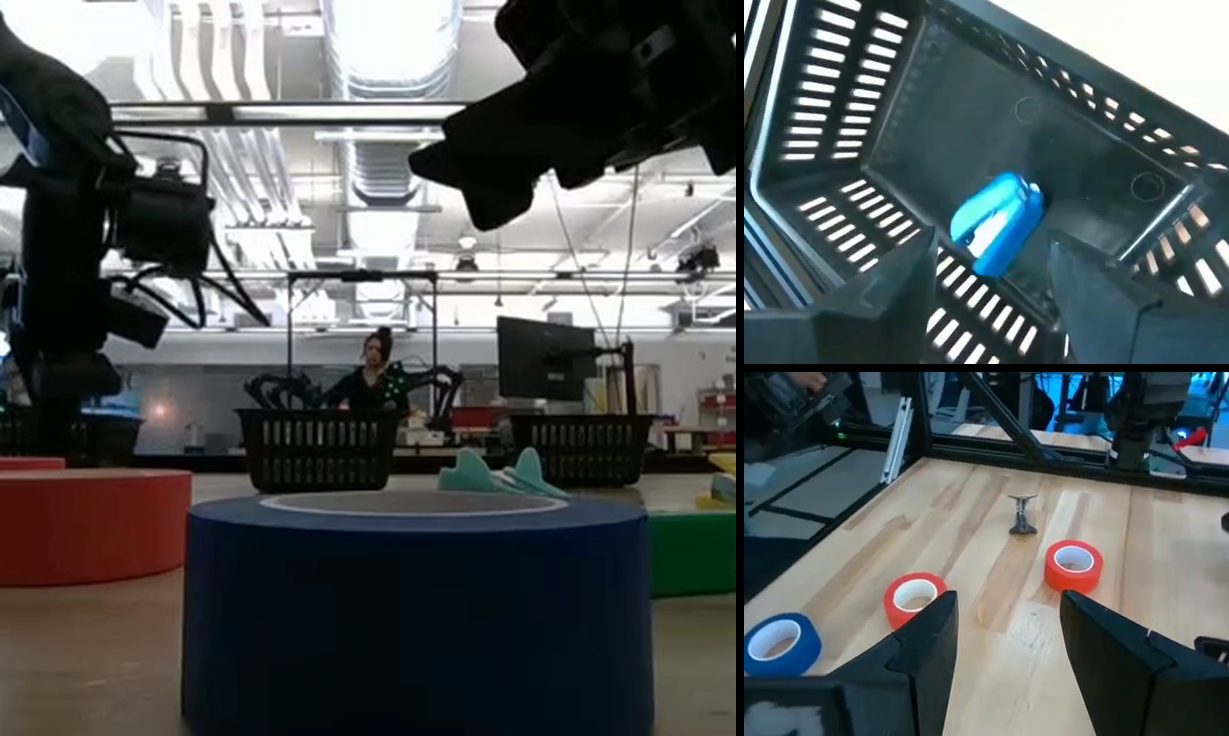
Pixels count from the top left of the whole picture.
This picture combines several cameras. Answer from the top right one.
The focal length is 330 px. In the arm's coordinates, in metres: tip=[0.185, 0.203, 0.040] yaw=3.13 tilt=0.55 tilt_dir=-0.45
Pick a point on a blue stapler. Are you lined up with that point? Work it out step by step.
Blue stapler: at (996, 219)
Spot straight below the gripper: (1013, 227)
Error right in the image ≈ -0.007 m
Error up in the image ≈ 0.002 m
Image right, in the arm's axes = (cos(yaw), sin(yaw)) = (cos(3.13), sin(3.13)) = (-1.000, 0.012)
Image up, in the arm's axes = (-sin(yaw), cos(yaw)) = (-0.012, -1.000)
Move = error right * image right + error up * image up = -0.007 * (-1.000, 0.012) + 0.002 * (-0.012, -1.000) = (0.007, -0.002) m
Target = tip + move = (0.185, 0.203) + (0.007, -0.002) = (0.192, 0.201) m
Length of the move = sqrt(0.007^2 + (-0.002)^2) = 0.007 m
Lined up (within 0.02 m)? 0.007 < 0.02, so yes
